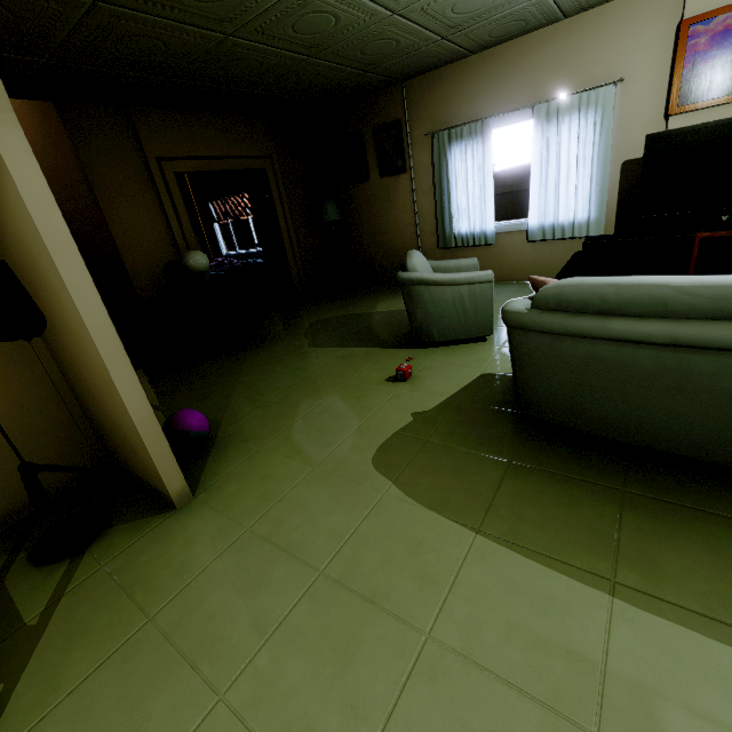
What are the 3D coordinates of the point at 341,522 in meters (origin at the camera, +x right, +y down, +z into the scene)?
(-0.12, 0.76, 1.79)

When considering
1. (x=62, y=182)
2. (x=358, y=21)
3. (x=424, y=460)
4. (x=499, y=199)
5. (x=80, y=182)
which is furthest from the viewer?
(x=499, y=199)

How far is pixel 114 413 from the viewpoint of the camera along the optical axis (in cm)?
196

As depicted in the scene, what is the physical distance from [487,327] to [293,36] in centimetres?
310

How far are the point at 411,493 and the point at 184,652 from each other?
3.68ft

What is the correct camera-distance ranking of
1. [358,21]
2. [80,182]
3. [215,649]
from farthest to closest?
[80,182] → [358,21] → [215,649]

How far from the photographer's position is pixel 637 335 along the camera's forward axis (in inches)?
60.8

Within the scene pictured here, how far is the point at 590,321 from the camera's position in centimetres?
165

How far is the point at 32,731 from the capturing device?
1202mm

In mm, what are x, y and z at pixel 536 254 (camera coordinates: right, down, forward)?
(2347, -1531, 5023)

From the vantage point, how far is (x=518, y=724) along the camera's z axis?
1.03m

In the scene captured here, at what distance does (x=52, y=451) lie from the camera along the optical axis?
2.29 meters

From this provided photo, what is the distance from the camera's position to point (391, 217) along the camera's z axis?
603 cm

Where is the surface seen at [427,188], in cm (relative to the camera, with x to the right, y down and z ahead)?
(92, -267, 549)

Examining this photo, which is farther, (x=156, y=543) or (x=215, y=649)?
(x=156, y=543)

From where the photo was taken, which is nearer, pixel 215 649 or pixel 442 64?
pixel 215 649

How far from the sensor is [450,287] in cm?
326

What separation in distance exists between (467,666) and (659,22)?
553 cm

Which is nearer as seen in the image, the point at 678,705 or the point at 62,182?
the point at 678,705

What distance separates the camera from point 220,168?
501 cm

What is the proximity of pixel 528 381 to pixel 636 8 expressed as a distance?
4.29 m

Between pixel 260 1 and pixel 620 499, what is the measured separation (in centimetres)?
385

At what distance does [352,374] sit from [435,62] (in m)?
4.11
